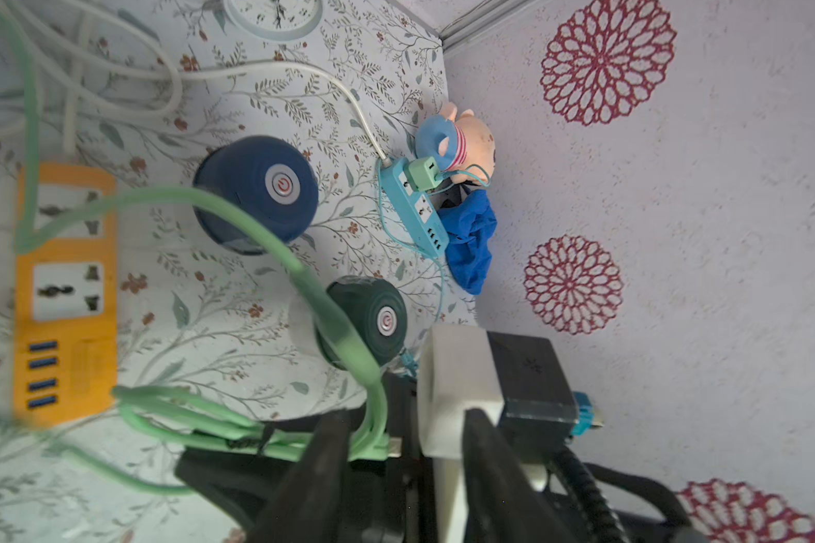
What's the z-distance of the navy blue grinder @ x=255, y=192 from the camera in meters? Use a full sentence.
The distance from the camera to the navy blue grinder @ x=255, y=192 is 0.249 m.

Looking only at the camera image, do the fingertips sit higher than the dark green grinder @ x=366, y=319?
No.

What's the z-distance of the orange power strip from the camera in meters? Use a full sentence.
The distance from the camera to the orange power strip is 0.227 m.

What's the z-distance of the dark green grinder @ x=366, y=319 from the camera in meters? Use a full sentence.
The distance from the camera to the dark green grinder @ x=366, y=319 is 0.314 m.

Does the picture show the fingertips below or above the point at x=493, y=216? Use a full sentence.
In the picture, the fingertips are below the point at x=493, y=216.

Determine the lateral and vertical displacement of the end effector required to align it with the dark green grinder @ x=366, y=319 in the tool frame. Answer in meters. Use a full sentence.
Aligning the claw with the dark green grinder @ x=366, y=319 in the tool frame takes 0.043 m left and 0.122 m down.

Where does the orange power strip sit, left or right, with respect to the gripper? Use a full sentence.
To reach the orange power strip, the hand has to go left.

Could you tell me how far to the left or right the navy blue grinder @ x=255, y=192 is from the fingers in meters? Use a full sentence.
The off-center distance of the navy blue grinder @ x=255, y=192 from the gripper centerline is 0.112 m left.

